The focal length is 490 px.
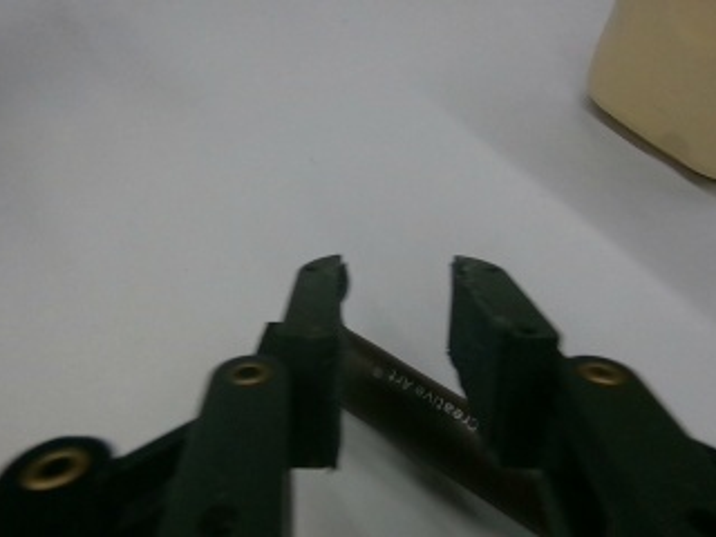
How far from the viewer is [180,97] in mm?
229

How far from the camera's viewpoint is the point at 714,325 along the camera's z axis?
0.497 ft

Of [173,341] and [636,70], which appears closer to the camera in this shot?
[173,341]

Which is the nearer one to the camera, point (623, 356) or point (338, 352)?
point (338, 352)

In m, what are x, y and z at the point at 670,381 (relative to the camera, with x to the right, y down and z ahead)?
(0.091, 0.033, 0.142)

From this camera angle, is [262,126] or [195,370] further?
[262,126]

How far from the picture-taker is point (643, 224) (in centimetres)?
17.6

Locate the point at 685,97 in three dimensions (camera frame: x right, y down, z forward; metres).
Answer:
(0.115, -0.060, 0.169)

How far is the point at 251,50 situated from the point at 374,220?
5.22 inches

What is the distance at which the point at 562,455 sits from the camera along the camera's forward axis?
0.222 feet

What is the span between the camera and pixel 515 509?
0.302 ft

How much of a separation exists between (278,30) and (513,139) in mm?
143

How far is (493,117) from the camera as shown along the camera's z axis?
21.3 centimetres

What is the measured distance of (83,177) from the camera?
0.200 meters

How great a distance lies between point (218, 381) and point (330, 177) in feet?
0.449

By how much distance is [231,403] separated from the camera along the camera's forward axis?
6.4 cm

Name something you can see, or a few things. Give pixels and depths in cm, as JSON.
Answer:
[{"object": "dark pen", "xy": [410, 392], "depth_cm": 12.2}]

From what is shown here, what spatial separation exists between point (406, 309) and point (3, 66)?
0.249m
